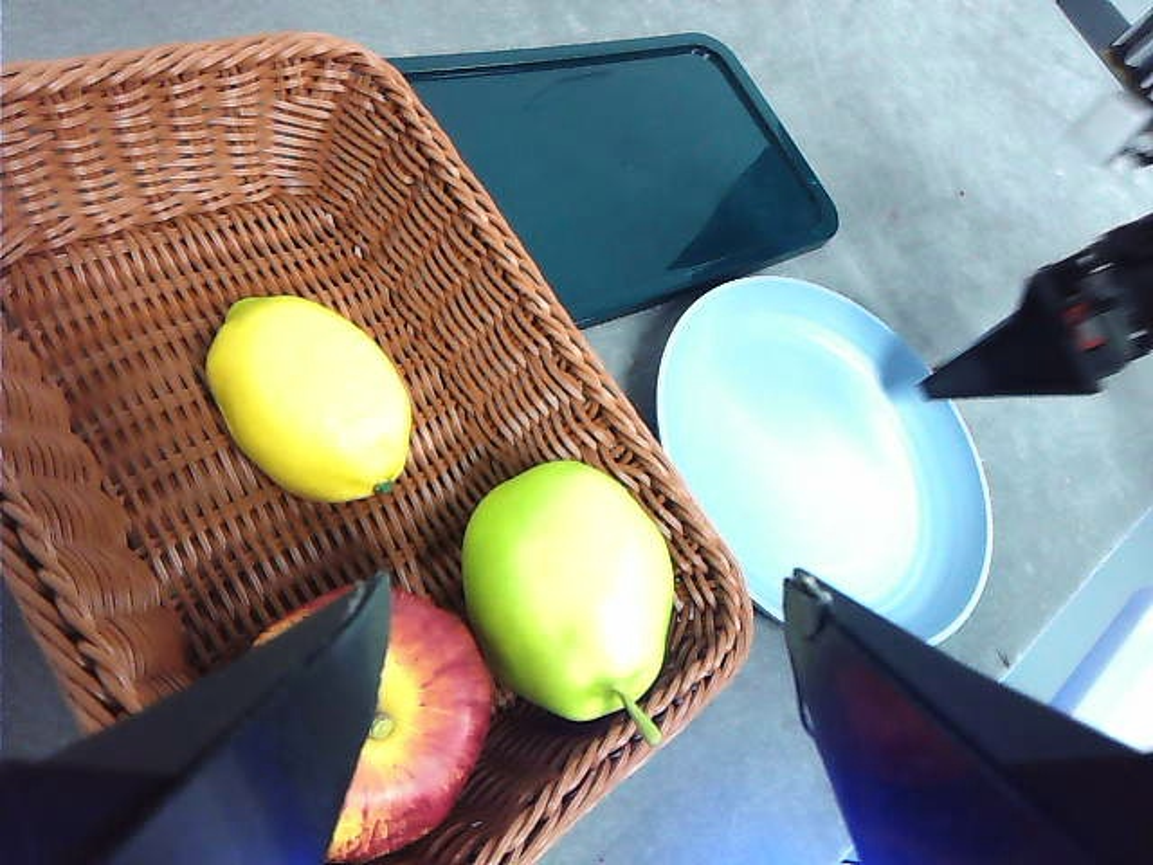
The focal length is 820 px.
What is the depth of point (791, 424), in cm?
43.5
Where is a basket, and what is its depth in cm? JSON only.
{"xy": [469, 271], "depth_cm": 33.1}
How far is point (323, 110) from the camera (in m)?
0.339
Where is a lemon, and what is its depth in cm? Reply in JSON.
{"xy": [310, 399], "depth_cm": 26.4}
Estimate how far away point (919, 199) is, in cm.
58.2
